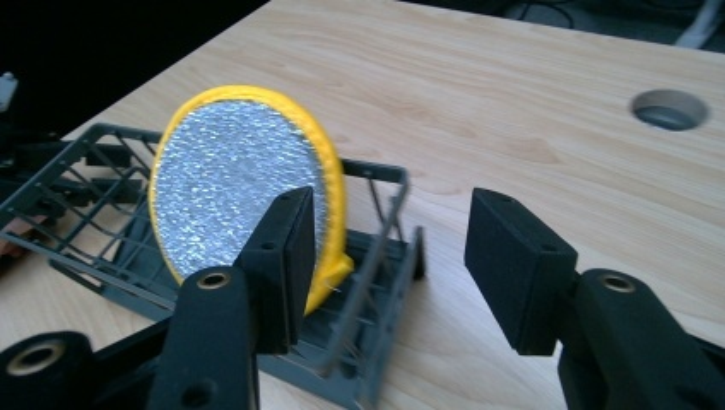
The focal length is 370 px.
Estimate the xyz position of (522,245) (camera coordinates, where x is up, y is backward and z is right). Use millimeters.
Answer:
(-8, -78, 34)

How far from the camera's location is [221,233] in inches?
7.74

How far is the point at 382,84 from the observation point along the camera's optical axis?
385 mm

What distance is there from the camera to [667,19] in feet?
4.457

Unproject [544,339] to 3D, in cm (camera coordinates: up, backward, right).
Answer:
(-2.9, -7.9, 3.9)

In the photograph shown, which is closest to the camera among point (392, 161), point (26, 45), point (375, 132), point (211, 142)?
point (211, 142)

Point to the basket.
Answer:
(93,205)

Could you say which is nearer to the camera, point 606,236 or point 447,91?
point 606,236

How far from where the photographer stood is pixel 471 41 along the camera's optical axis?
1.309 feet

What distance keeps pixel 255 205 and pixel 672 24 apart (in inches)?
69.66

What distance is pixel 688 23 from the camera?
1321 mm

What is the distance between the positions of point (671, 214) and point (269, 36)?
1.598 feet

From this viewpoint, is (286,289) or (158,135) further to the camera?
(158,135)

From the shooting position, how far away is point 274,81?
0.435 m

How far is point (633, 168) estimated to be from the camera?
0.261 metres

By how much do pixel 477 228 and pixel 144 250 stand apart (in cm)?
25.7

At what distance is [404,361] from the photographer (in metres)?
0.213

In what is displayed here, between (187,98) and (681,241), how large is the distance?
49.2 cm
